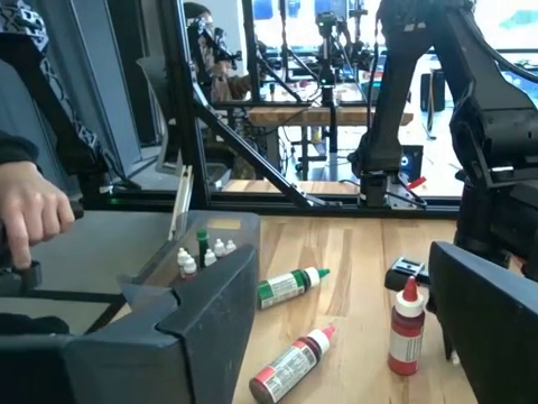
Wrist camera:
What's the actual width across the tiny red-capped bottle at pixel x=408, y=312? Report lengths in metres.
0.032 metres

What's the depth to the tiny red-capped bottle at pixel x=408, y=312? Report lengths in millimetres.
366 millimetres

